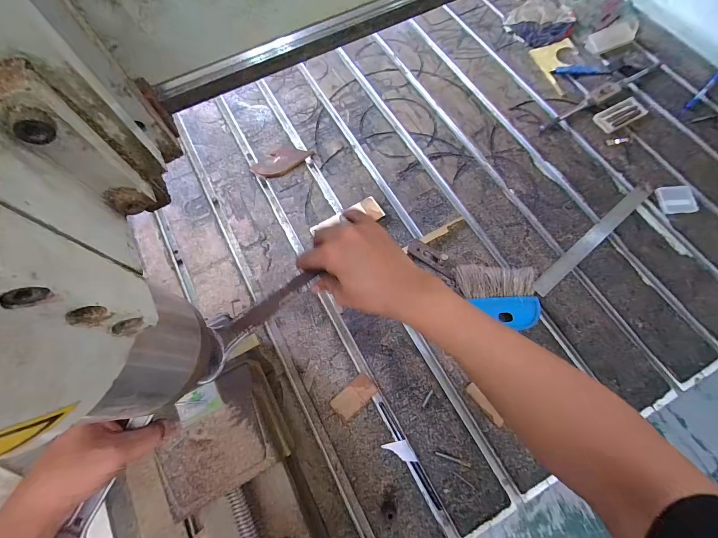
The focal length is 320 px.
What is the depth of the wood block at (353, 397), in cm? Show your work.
Edges: (337, 413), (372, 381)
Real size ~ 7.3 cm
Size in pixels = sqrt((372 - 337)**2 + (413 - 381)**2) = 47 px
Distance = focal length * real size / size in pixels = 320 * 7.3 / 47 = 49.7 cm
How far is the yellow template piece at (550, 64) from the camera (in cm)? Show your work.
Edges: (562, 39), (562, 95)
Real size ~ 12.1 cm
Size in pixels = 95 - 39 = 56 px
Distance = focal length * real size / size in pixels = 320 * 12.1 / 56 = 69.1 cm
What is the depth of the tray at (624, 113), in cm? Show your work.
Edges: (597, 126), (641, 104)
Real size ~ 9.9 cm
Size in pixels = sqrt((641 - 597)**2 + (126 - 104)**2) = 49 px
Distance = focal length * real size / size in pixels = 320 * 9.9 / 49 = 64.7 cm
